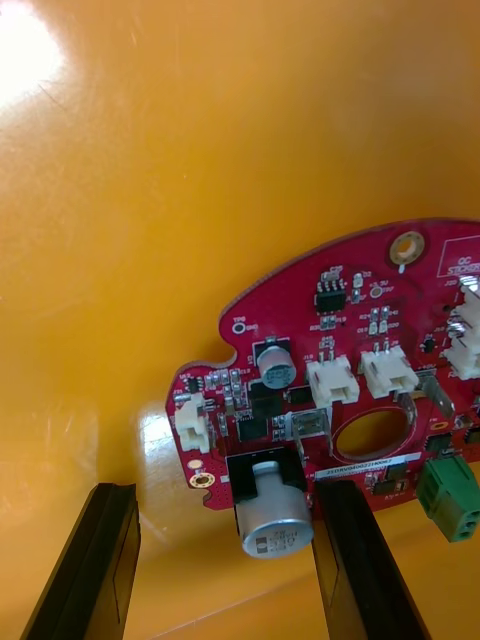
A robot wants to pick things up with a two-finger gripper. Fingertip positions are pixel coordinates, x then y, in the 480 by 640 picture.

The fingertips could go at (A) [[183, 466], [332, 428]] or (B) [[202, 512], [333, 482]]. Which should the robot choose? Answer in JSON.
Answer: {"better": "B", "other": "slips"}

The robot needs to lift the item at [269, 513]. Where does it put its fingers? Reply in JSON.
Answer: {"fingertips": [[183, 498], [344, 473]]}

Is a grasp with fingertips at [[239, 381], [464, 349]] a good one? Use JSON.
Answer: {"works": false, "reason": "blocked"}

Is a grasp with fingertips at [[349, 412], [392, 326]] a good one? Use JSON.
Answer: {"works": true}

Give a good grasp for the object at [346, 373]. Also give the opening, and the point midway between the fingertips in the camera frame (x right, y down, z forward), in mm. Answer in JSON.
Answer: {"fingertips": [[354, 415], [382, 318]], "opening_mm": 25, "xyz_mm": [27, 12, 78]}

